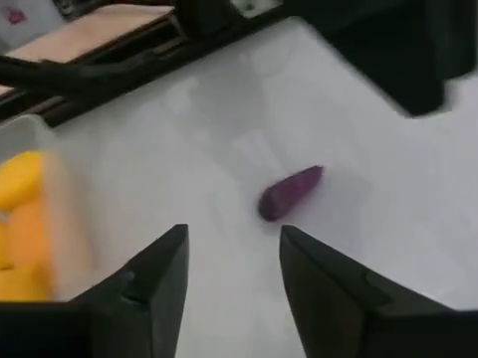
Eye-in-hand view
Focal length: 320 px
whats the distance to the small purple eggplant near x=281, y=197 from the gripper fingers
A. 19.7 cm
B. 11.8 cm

B.

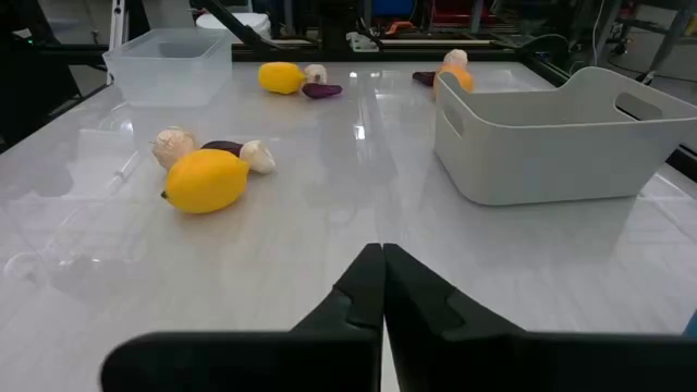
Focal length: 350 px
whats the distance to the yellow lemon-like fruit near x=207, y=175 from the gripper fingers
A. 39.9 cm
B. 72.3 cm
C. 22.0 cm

C.

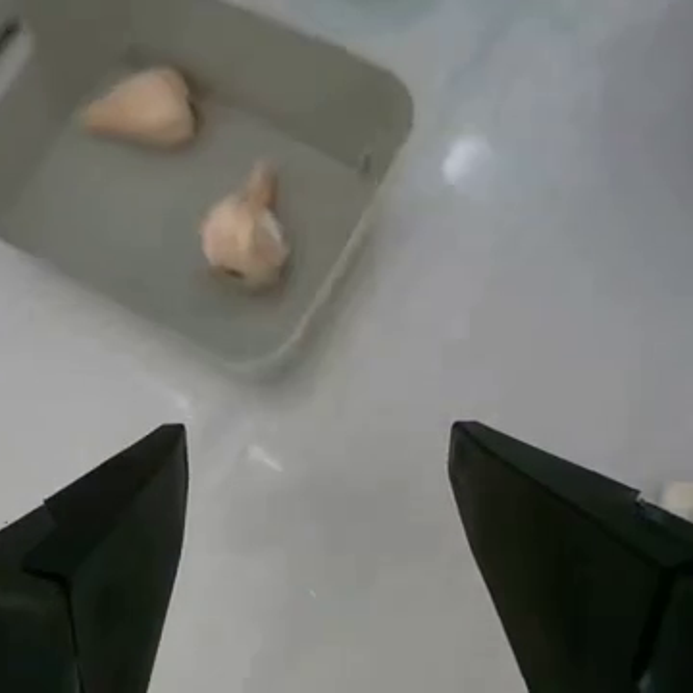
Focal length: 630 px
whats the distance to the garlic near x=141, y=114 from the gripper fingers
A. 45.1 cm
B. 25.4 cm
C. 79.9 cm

B.

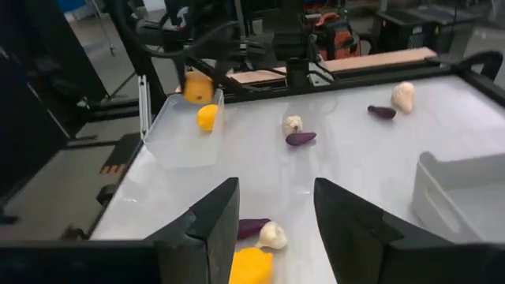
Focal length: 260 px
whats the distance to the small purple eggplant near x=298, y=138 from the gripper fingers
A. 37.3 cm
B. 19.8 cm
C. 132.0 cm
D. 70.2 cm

A.

